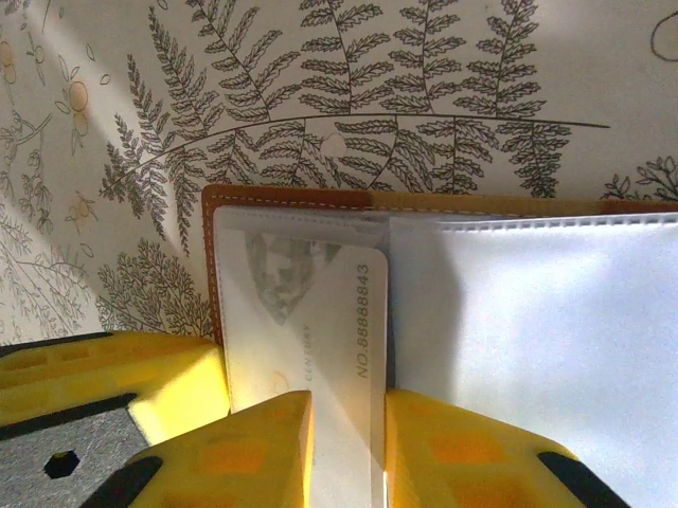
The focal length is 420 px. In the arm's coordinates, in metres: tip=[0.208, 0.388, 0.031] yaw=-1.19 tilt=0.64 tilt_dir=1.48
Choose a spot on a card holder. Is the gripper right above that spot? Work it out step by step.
Card holder: pixel (287, 197)
Spot straight below the gripper: (354, 405)
Offset right in the picture ≈ -0.027 m
Offset up in the picture ≈ 0.048 m
Picture right, in the arm's axes = (cos(yaw), sin(yaw)) = (cos(-1.19), sin(-1.19)) = (0.372, -0.928)
Picture up, in the arm's axes = (-sin(yaw), cos(yaw)) = (0.928, 0.372)
Move = offset right * picture right + offset up * picture up = -0.027 * (0.372, -0.928) + 0.048 * (0.928, 0.372) = (0.035, 0.043) m
New position = tip + move = (0.208, 0.388) + (0.035, 0.043) = (0.243, 0.431) m
Length of the move = sqrt(0.035^2 + 0.043^2) = 0.055 m
Lined up (within 0.02 m)? 0.055 >= 0.02, so no
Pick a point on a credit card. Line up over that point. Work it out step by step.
Credit card: pixel (329, 319)
Spot straight below the gripper: (354, 405)
Offset right in the picture ≈ -0.006 m
Offset up in the picture ≈ 0.020 m
Picture right, in the arm's axes = (cos(yaw), sin(yaw)) = (cos(-1.19), sin(-1.19)) = (0.372, -0.928)
Picture up, in the arm's axes = (-sin(yaw), cos(yaw)) = (0.928, 0.372)
Move = offset right * picture right + offset up * picture up = -0.006 * (0.372, -0.928) + 0.020 * (0.928, 0.372) = (0.016, 0.013) m
New position = tip + move = (0.208, 0.388) + (0.016, 0.013) = (0.224, 0.401) m
Length of the move = sqrt(0.016^2 + 0.013^2) = 0.021 m
Lined up before the move (within 0.02 m)? 0.021 >= 0.02, so no
